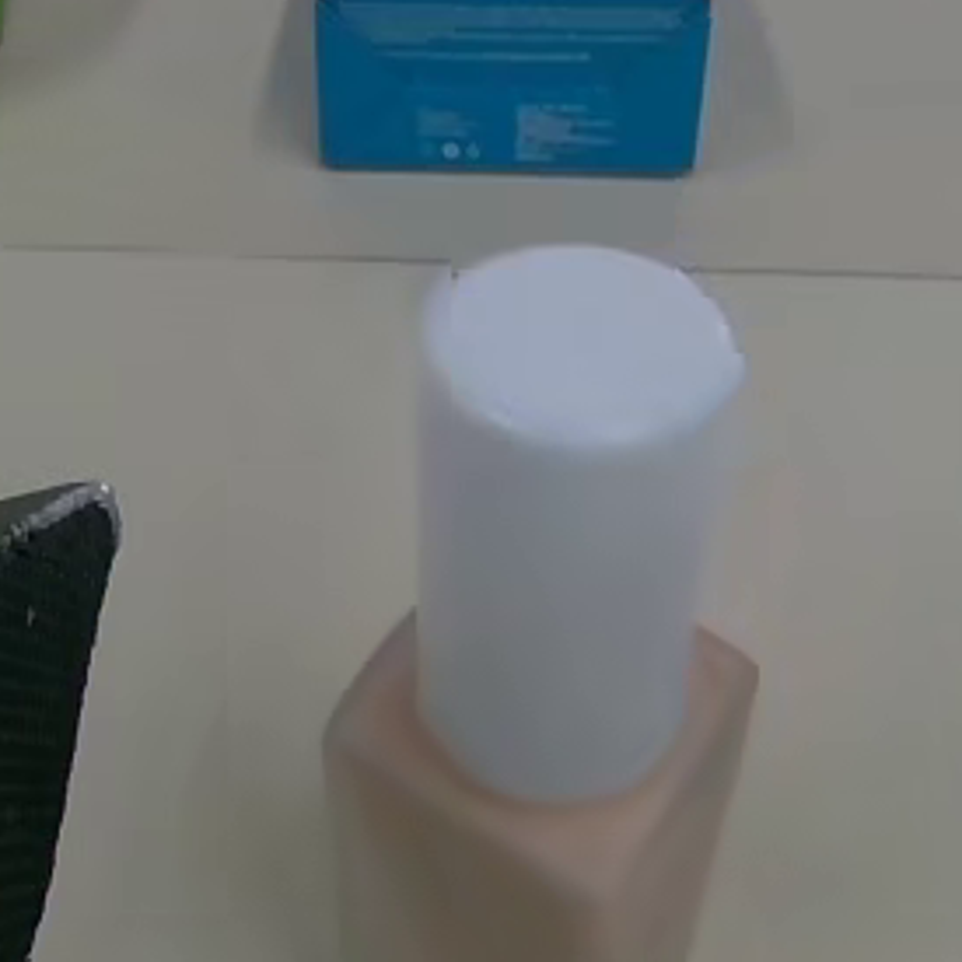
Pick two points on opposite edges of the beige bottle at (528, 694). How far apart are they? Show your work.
Real size ≈ 3.7 cm
Opposite edges: (373, 658), (741, 745)
Apparent size = √((741 - 373)² + (745 - 658)²) = 378 px
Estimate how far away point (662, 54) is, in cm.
29.0
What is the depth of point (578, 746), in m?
0.118
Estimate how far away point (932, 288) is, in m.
0.281
